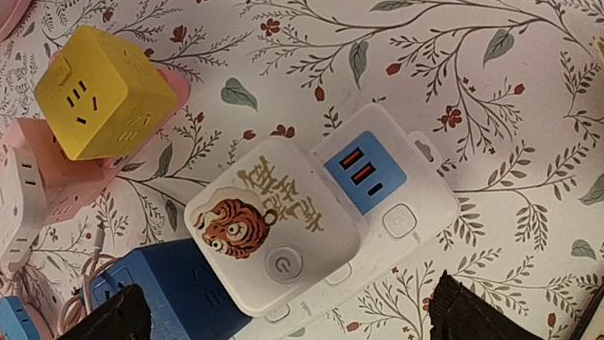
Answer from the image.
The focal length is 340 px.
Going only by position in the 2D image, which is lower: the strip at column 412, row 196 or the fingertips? the fingertips
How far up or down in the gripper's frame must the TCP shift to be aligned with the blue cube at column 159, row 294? 3.2 centimeters down
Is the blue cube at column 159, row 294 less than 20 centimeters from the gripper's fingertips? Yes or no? yes
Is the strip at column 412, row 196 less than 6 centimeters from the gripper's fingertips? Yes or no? no
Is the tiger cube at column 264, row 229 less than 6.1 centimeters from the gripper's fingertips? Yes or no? yes
